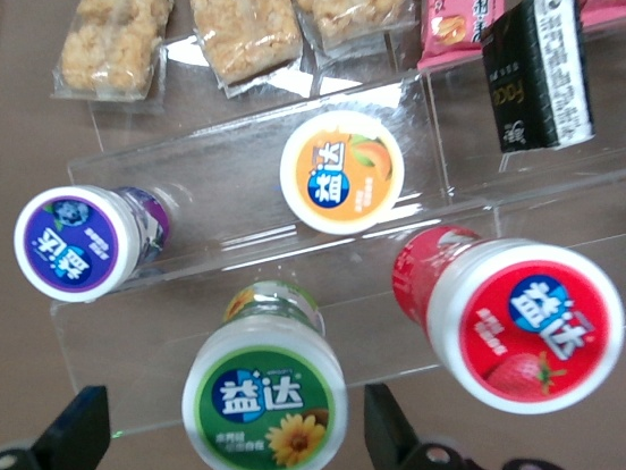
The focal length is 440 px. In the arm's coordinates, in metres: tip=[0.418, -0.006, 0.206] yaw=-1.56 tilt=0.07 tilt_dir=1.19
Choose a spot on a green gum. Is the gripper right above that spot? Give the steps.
Green gum: at (264, 400)
Where the gripper would land: (240, 389)
Error right in the picture ≈ 0.009 m
Error up in the picture ≈ 0.003 m
Picture right, in the arm's axes = (cos(yaw), sin(yaw)) = (cos(-1.56), sin(-1.56)) = (0.011, -1.000)
Picture up, in the arm's axes = (-sin(yaw), cos(yaw)) = (1.000, 0.011)
Move = error right × picture right + error up × picture up = 0.009 × (0.011, -1.000) + 0.003 × (1.000, 0.011) = (0.003, -0.009) m
Target = tip + move = (0.418, -0.006) + (0.003, -0.009) = (0.421, -0.015) m
Length of the move = √(0.003² + (-0.009)²) = 0.009 m
Lined up (within 0.02 m)? 0.009 < 0.02, so yes
